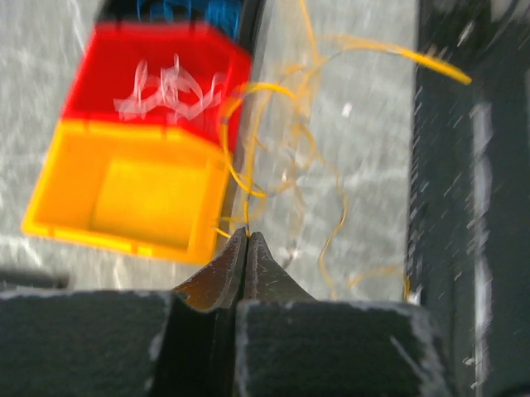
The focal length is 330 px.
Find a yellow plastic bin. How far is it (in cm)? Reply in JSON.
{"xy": [133, 189], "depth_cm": 38.8}
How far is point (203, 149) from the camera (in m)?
0.325
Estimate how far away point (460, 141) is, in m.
0.345
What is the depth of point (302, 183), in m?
0.361
